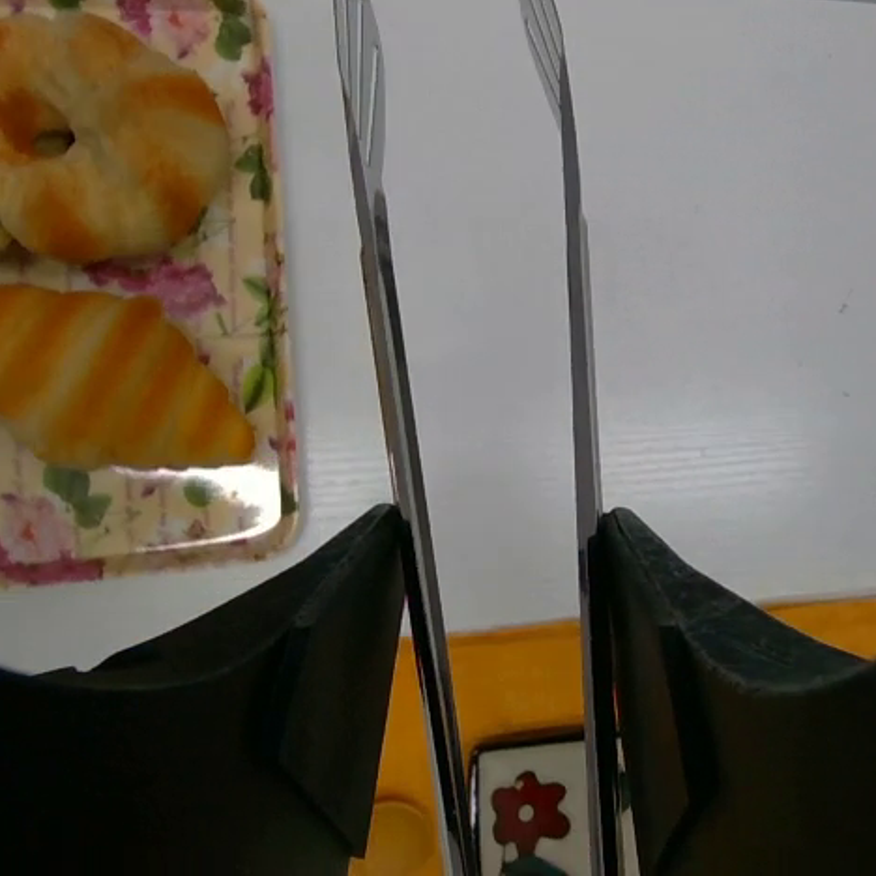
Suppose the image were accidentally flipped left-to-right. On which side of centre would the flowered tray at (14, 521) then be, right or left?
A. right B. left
A.

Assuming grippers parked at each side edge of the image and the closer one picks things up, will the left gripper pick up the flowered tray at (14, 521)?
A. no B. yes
B.

